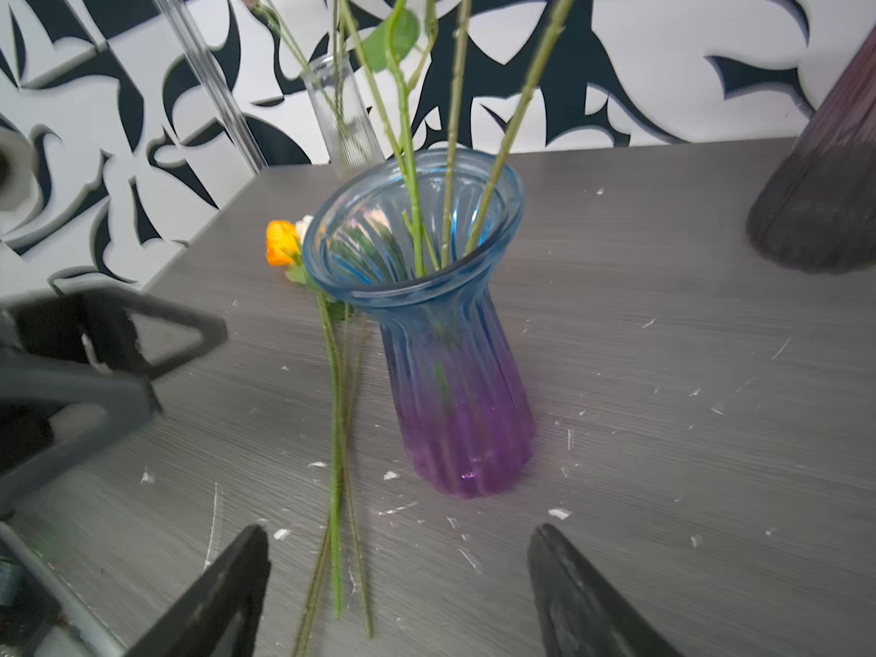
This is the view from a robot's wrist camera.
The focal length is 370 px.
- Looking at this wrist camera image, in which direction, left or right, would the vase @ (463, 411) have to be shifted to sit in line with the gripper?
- left
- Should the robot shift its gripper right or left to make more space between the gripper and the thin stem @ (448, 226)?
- left
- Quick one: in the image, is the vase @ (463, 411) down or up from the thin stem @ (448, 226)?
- down
